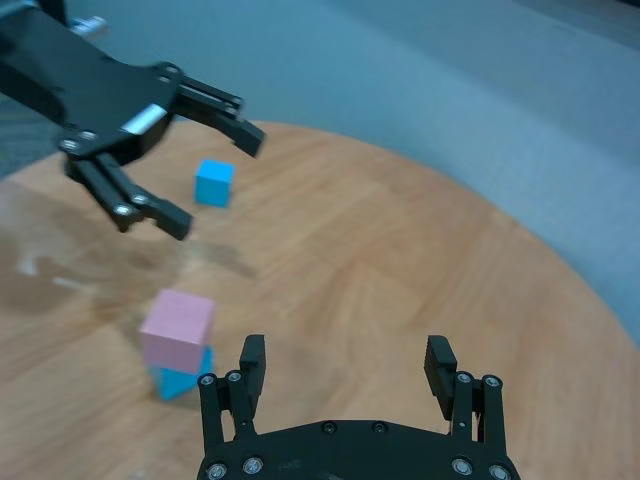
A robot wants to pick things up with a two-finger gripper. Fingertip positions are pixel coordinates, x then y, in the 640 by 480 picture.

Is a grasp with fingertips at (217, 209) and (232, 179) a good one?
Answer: Yes

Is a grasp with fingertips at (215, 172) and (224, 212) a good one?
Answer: Yes

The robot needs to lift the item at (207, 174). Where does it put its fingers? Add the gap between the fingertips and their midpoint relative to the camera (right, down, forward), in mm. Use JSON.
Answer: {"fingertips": [[186, 185], [242, 196]], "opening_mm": 53, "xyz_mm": [-101, -49, 381]}

